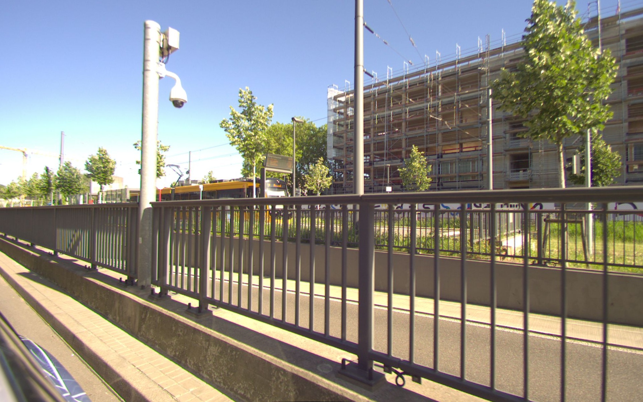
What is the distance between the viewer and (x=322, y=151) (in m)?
62.8

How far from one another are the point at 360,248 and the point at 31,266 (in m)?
7.46

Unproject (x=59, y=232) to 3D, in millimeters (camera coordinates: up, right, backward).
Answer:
(-601, -4833, -6289)

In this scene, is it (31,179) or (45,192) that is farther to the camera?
(31,179)

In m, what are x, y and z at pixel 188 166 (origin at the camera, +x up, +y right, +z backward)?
(4.62, -18.46, -48.28)

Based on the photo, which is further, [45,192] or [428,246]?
[45,192]

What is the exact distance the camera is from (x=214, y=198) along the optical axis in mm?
2837

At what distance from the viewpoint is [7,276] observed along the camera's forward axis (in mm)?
6670

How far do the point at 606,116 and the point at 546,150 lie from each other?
34825 mm

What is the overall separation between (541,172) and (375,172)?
24.3 m

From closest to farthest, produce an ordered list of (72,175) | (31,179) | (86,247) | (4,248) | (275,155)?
1. (86,247)
2. (4,248)
3. (275,155)
4. (72,175)
5. (31,179)

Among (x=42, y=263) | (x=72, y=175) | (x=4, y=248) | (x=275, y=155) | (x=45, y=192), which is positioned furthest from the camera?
(x=45, y=192)

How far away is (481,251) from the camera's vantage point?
719 centimetres

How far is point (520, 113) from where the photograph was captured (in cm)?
718

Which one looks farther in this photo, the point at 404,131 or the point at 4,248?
the point at 404,131

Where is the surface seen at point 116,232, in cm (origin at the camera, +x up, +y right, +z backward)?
(-42, -262, -437)

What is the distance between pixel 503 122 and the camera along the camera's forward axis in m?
40.0

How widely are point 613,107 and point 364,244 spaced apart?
19.6ft

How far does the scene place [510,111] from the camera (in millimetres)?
7578

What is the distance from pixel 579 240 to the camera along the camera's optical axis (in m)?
15.1

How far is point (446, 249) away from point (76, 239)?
7.37 meters

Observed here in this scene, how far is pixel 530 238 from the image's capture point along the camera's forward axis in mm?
10149

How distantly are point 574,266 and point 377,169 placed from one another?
4545 centimetres
